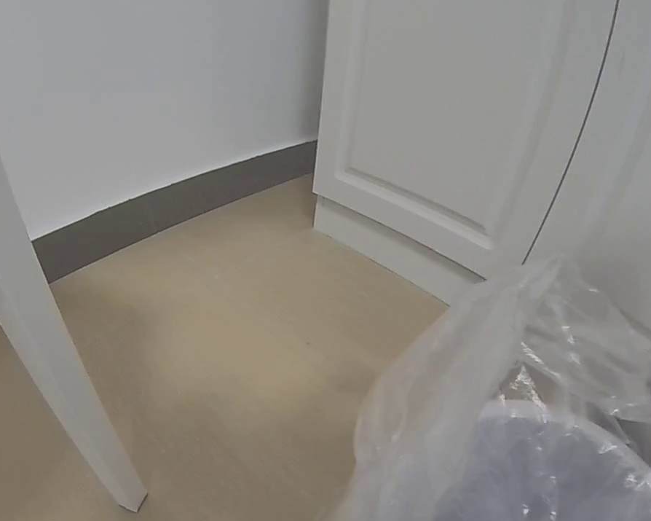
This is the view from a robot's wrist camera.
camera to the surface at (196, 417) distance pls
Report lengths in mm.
about 404mm
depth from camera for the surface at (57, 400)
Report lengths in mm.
about 186mm
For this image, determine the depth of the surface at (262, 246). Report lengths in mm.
about 739mm
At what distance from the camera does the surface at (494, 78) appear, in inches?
about 19.2in
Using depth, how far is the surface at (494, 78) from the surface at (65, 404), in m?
about 0.595m
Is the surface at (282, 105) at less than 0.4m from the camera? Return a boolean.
false
